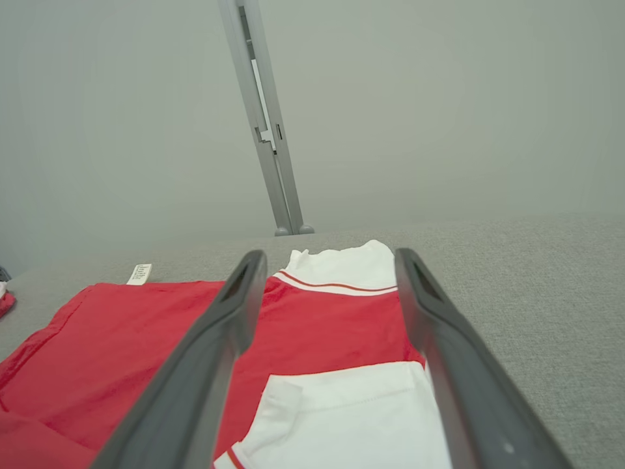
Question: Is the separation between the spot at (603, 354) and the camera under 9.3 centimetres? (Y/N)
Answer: N

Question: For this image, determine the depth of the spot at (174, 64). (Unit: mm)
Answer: 719 millimetres

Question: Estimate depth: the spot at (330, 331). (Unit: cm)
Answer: 28.5 centimetres

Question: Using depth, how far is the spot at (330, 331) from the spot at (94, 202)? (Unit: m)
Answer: 0.904 metres

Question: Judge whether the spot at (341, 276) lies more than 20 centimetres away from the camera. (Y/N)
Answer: Y

